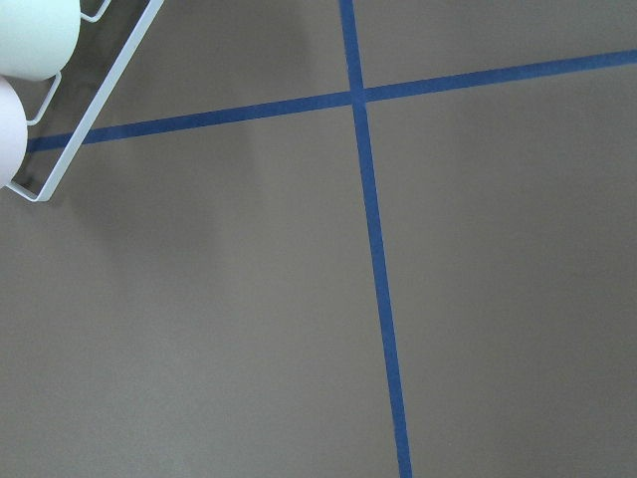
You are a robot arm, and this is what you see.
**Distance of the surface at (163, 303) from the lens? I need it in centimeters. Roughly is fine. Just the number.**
36

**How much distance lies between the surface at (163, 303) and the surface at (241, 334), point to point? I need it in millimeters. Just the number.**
65

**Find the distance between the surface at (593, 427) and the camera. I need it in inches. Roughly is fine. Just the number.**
14

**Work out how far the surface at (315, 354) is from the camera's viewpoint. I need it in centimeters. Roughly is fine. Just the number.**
36

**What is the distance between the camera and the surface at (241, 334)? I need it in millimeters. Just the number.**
360

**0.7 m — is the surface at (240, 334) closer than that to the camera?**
Yes.

